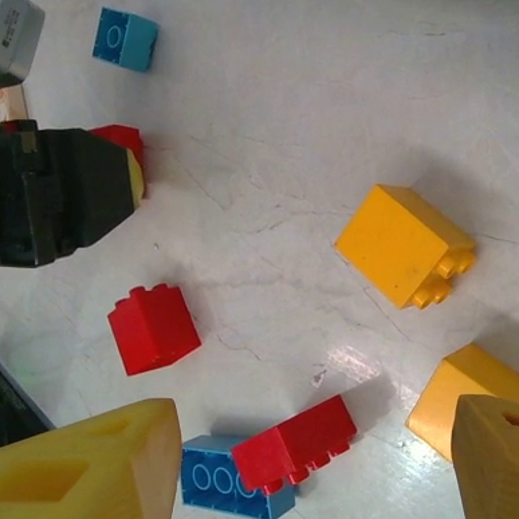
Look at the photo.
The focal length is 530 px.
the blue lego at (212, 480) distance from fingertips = 20.9 centimeters.
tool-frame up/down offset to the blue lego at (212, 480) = Down by 16.5 centimeters.
